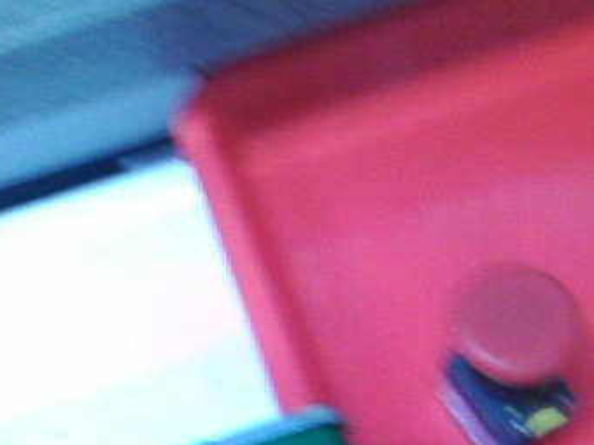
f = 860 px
Question: To slide the red tray at (580,118) toward the centre of the photo, which side of it should you push on, right or left?
Answer: right

Question: To hide the red button at (514,319), which half of the photo should you cover, the right or left?
Answer: right

